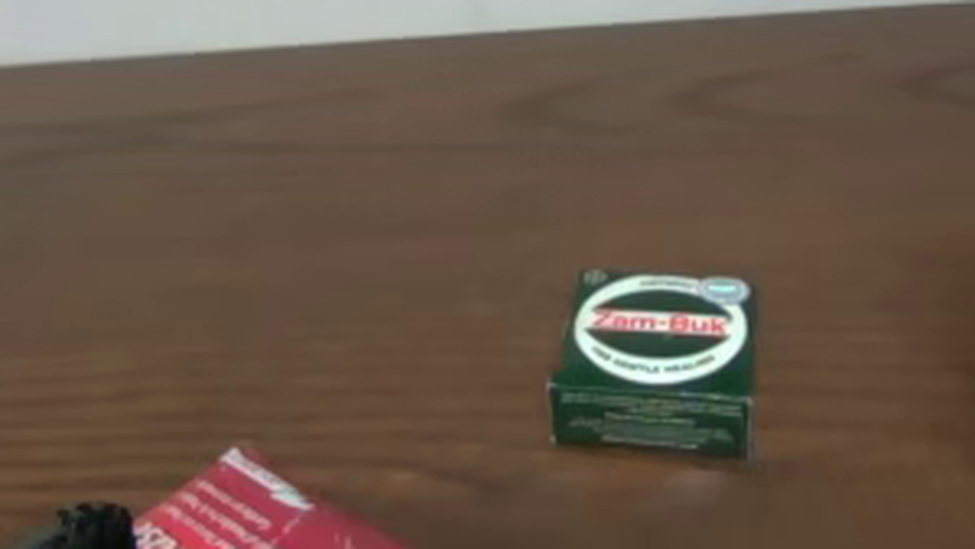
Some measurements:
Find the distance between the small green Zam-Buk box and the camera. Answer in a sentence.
As far as I can tell, the small green Zam-Buk box is 32.0 centimetres from the camera.
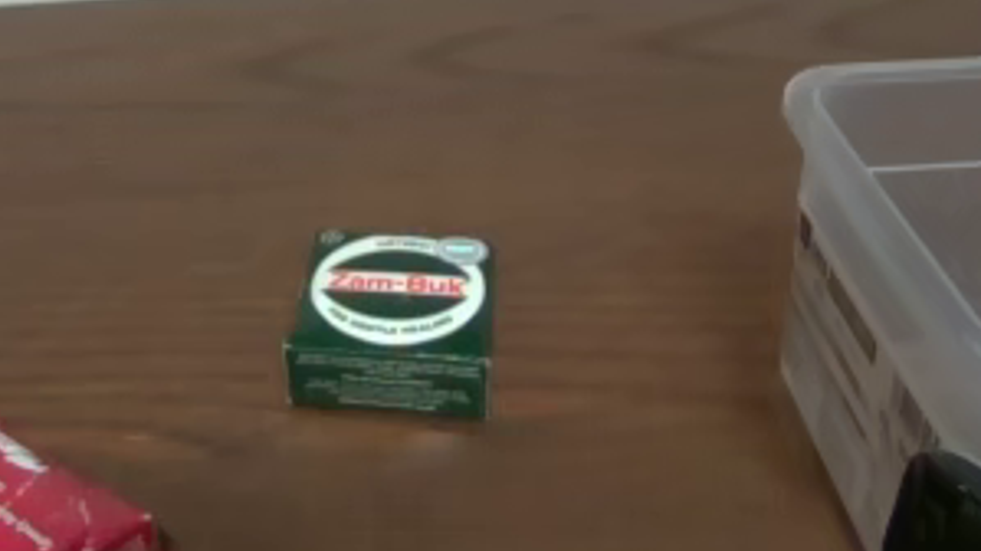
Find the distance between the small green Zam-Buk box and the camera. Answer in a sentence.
As far as I can tell, the small green Zam-Buk box is 32.0 centimetres from the camera.
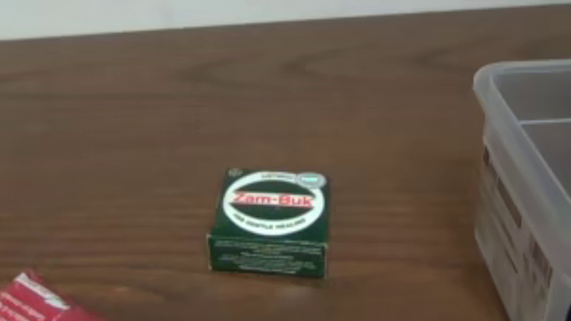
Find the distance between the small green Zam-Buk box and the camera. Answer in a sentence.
As far as I can tell, the small green Zam-Buk box is 32.1 centimetres from the camera.
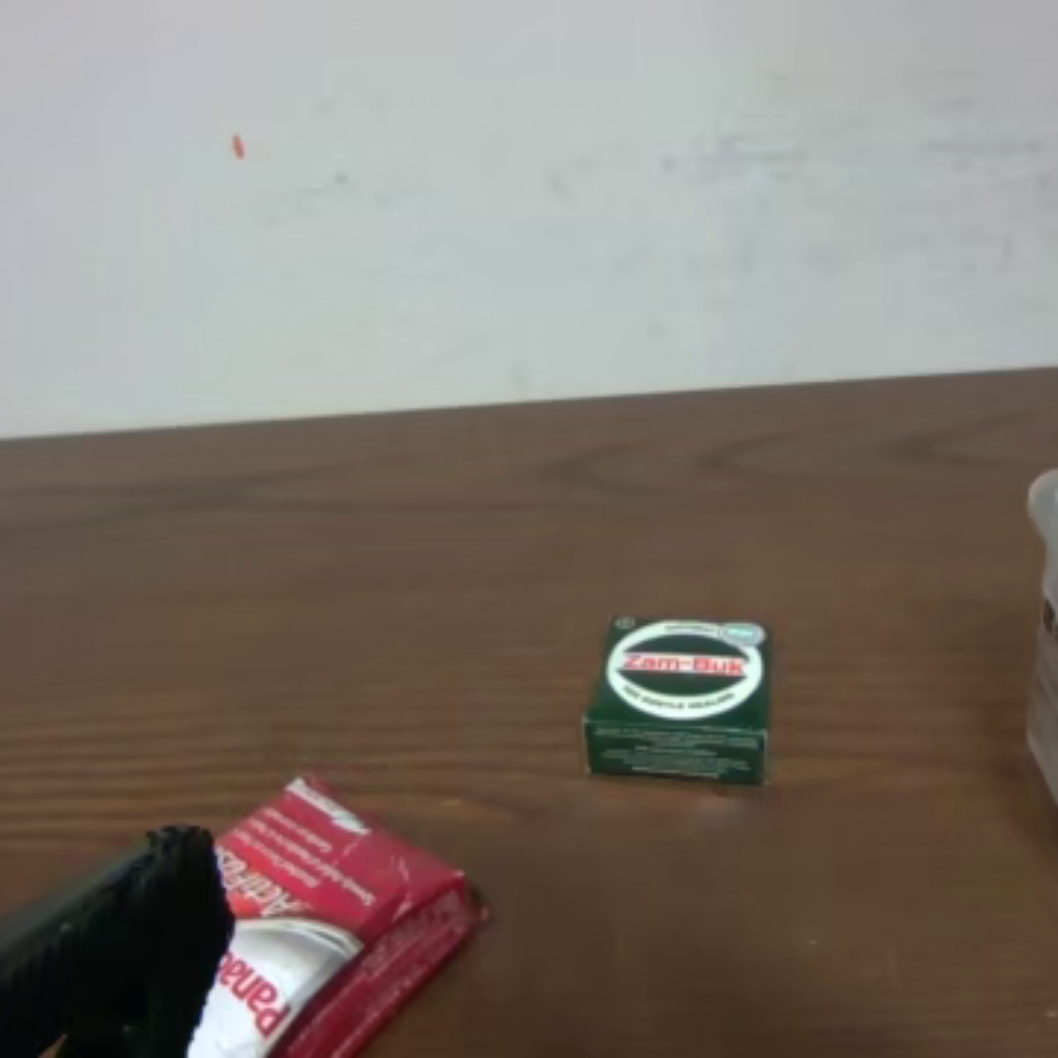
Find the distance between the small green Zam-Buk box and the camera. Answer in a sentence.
As far as I can tell, the small green Zam-Buk box is 32.1 centimetres from the camera.
